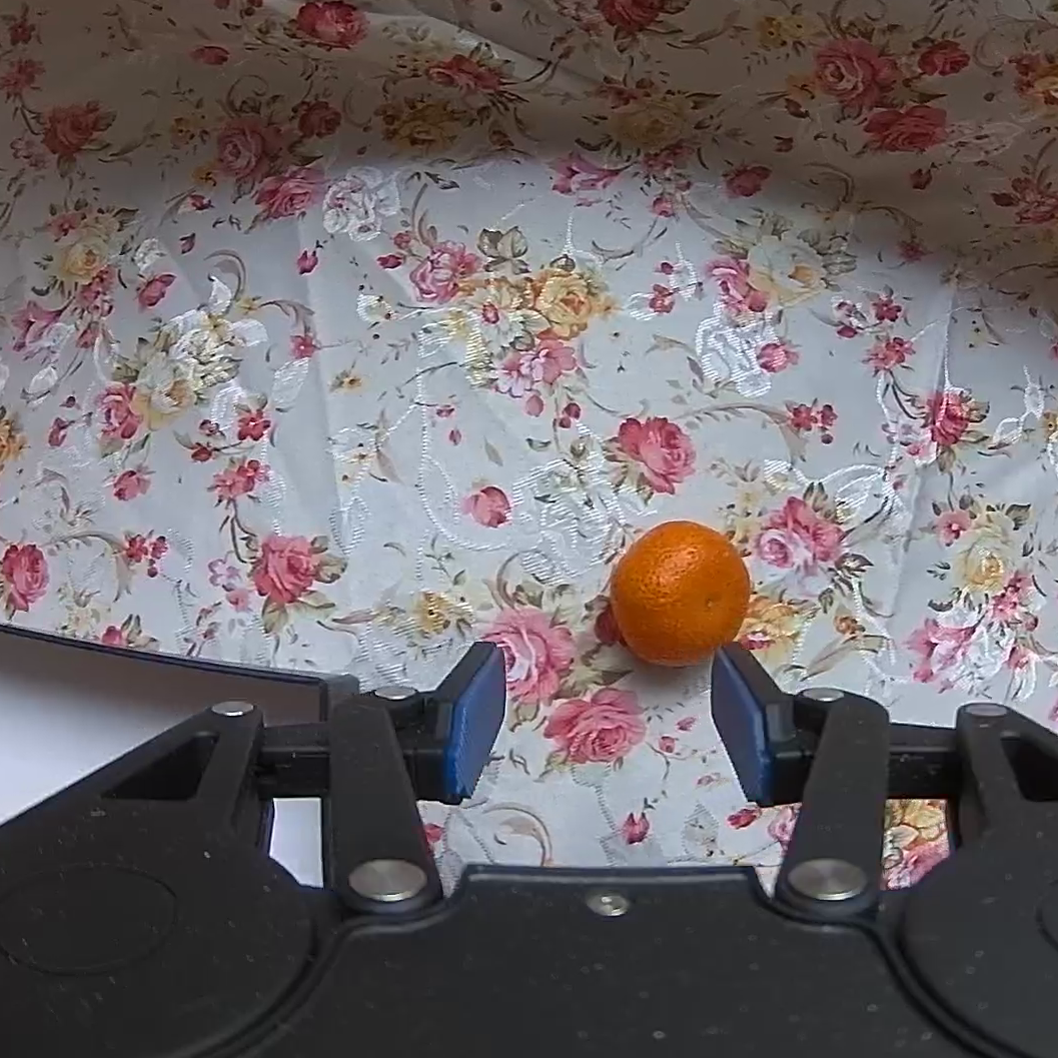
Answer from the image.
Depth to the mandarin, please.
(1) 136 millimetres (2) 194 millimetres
(2) 194 millimetres
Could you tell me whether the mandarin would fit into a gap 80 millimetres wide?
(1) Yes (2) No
(1) Yes
